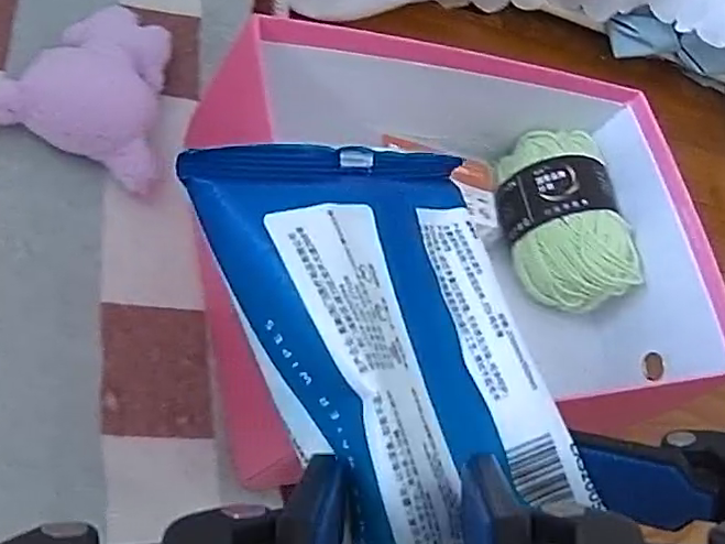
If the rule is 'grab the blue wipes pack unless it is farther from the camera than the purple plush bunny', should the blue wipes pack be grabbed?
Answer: yes
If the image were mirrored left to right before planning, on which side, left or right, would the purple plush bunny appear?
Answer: right
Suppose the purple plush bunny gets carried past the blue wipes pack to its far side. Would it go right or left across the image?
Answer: right
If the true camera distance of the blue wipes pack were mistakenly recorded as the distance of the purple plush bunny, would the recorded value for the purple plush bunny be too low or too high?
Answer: too low
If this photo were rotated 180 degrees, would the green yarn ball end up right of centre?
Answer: no
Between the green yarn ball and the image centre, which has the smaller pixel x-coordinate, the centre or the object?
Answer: the centre
